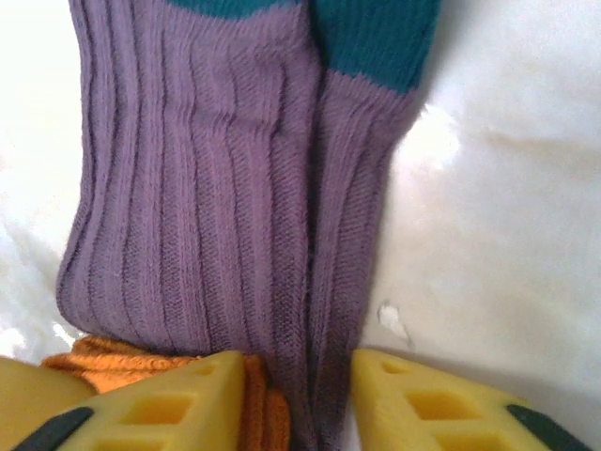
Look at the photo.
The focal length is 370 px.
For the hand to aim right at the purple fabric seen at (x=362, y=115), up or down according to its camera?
Up
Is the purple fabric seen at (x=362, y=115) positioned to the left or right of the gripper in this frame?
Right
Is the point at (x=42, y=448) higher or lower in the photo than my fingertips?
Lower
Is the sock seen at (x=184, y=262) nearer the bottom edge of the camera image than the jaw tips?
No
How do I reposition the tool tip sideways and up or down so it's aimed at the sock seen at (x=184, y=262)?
Left: 1.3 inches and up: 0.8 inches
